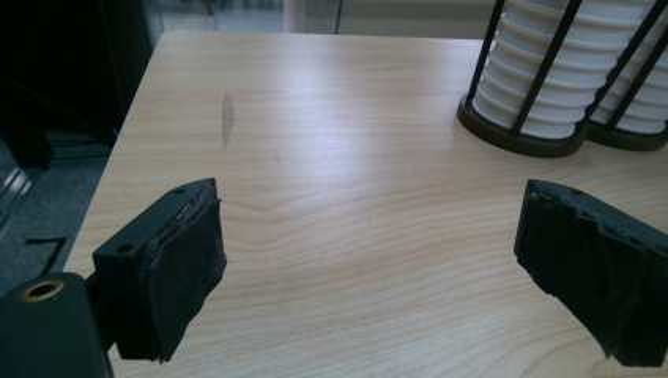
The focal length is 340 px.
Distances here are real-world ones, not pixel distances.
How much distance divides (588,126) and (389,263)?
0.824 ft

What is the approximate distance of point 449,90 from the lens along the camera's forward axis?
0.362 metres

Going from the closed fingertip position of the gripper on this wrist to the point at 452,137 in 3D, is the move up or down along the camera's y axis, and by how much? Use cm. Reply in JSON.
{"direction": "up", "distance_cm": 5.1}

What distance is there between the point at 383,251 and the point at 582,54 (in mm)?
196

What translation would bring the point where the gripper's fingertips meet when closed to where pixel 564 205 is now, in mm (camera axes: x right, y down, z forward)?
(46, -4, -31)

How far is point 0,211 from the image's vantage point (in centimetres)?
110.5

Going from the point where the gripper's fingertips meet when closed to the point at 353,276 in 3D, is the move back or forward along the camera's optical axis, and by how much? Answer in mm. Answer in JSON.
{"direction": "forward", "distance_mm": 57}

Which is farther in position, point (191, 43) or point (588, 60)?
point (191, 43)

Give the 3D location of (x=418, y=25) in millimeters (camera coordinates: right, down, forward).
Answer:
(408, -794, 1654)

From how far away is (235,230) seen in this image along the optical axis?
18.7 centimetres

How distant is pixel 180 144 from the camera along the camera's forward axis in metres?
0.242

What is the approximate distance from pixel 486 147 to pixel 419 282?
0.518ft

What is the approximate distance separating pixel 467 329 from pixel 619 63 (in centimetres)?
24.2

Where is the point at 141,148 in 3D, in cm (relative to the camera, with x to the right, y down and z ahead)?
(-13.3, -2.8, 23.4)

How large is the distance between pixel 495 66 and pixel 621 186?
0.426 feet

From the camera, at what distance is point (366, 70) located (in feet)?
1.268

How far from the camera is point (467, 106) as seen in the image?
0.306 m

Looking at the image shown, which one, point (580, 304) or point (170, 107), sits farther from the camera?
point (170, 107)

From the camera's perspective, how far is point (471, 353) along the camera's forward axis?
14.5cm

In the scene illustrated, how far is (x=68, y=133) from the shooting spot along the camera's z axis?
1.372 metres

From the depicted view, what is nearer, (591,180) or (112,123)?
(591,180)

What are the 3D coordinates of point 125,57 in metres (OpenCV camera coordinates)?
(-0.772, -0.488, 1.254)

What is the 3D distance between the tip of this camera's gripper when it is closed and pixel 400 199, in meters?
0.110

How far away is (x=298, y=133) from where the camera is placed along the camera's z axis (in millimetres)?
269

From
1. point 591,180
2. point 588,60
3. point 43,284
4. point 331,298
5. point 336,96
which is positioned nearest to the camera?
point 43,284

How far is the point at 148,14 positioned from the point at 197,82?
1238 millimetres

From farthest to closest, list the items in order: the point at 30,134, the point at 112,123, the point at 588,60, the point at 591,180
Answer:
the point at 112,123
the point at 30,134
the point at 591,180
the point at 588,60
